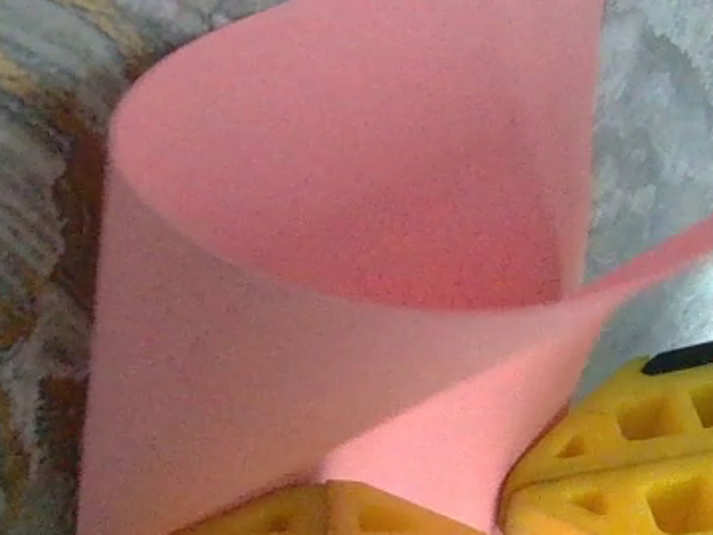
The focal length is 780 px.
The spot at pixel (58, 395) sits 61 millimeters from the camera.
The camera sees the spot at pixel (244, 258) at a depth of 71 millimeters.
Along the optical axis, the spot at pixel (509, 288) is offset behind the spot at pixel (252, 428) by 39 millimeters.
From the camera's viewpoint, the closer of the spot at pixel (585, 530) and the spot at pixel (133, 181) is the spot at pixel (133, 181).
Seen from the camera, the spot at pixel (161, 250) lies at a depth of 63 millimeters.
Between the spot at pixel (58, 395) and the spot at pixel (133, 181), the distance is 18 millimeters.
